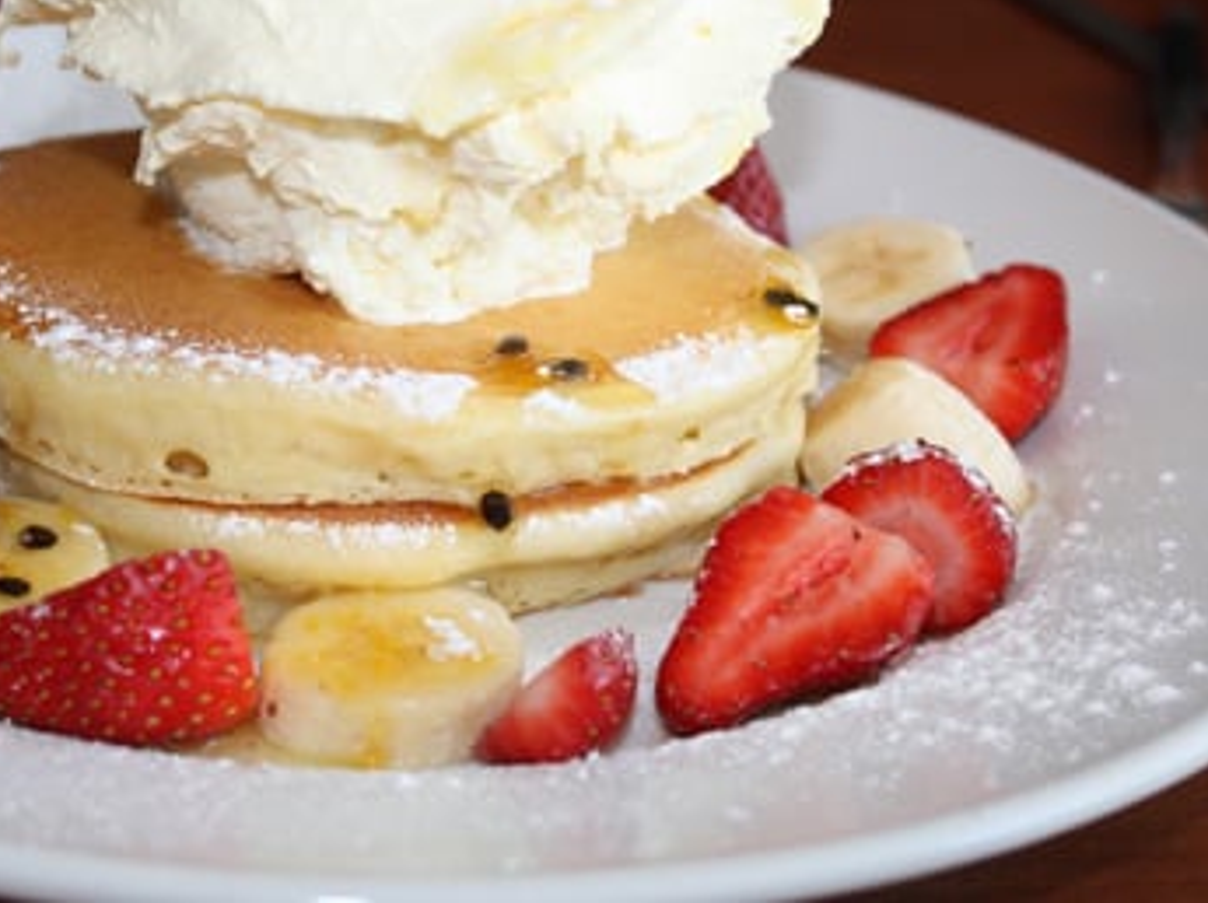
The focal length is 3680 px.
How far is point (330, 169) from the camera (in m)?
0.474
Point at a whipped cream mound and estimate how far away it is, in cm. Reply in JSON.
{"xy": [428, 1], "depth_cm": 46.7}
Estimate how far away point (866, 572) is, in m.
0.445
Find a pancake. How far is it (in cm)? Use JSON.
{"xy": [351, 393], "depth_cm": 46.2}
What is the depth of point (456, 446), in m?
0.463
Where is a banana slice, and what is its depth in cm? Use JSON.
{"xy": [386, 677], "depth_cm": 43.6}
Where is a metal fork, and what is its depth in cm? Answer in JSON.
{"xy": [1181, 120], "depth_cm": 66.2}
